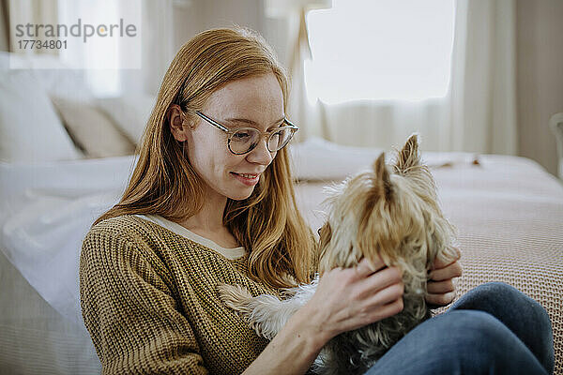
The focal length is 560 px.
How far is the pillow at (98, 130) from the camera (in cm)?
252.9
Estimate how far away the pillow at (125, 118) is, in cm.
272.7
